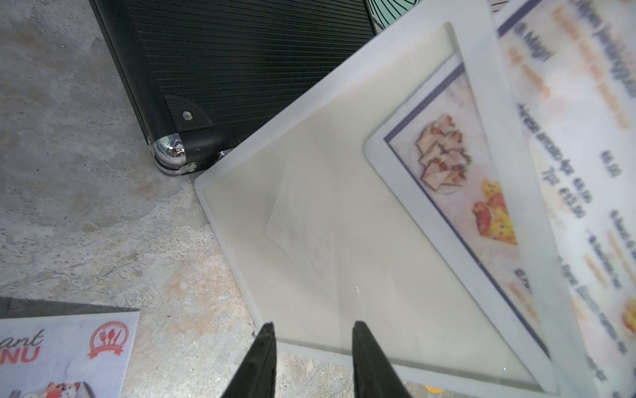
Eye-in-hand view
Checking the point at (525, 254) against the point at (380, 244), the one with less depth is the point at (525, 254).
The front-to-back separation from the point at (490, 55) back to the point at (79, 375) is 0.076 metres.
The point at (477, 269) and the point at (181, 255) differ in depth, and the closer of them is the point at (477, 269).
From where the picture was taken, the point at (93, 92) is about 0.178 metres away.
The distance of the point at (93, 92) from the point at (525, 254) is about 0.293 metres.
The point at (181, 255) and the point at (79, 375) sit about 0.093 metres from each other.
